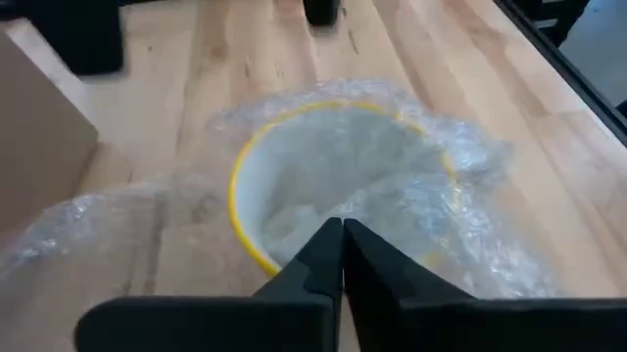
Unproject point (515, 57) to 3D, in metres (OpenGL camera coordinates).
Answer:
(0.224, 0.136, -0.352)

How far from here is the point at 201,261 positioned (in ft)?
0.759

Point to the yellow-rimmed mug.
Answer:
(333,176)

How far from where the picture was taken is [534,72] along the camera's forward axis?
0.335m

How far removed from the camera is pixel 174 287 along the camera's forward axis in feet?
0.725

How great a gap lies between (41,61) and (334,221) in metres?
0.477

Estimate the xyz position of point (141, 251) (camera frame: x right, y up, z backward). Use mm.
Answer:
(-131, -55, -237)

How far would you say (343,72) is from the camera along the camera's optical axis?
1.138 ft

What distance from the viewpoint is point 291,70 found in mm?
350

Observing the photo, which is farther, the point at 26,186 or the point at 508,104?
the point at 508,104

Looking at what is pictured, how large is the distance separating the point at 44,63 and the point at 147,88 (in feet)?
0.521

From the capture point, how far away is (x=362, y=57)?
0.362m

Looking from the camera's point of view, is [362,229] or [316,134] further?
[316,134]

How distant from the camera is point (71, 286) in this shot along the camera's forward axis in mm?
221

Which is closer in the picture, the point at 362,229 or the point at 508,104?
the point at 362,229

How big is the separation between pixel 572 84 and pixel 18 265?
1.579 feet

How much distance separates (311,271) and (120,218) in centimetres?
24.4

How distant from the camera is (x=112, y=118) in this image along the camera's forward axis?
321 mm
